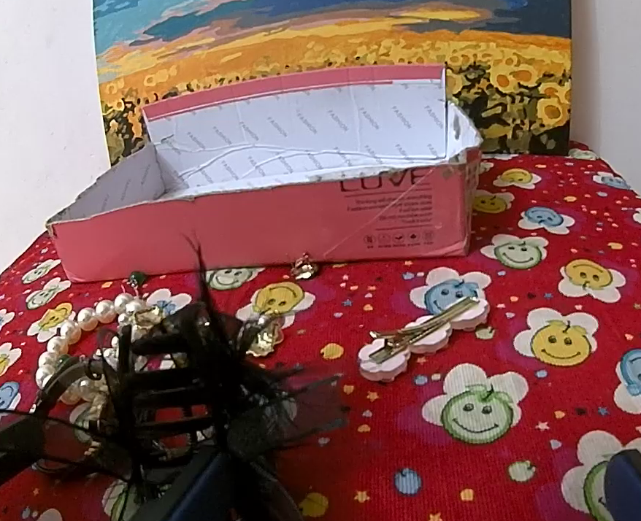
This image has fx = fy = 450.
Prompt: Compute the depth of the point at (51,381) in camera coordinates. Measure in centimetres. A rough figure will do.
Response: 18 cm

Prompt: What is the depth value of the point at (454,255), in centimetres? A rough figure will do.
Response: 24 cm

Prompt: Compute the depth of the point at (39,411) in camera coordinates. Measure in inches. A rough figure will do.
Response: 7 in

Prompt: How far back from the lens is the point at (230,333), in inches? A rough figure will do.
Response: 5 in

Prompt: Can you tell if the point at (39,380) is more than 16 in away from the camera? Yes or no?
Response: no

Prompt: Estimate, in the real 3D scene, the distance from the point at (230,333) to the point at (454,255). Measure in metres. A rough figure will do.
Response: 0.15 m

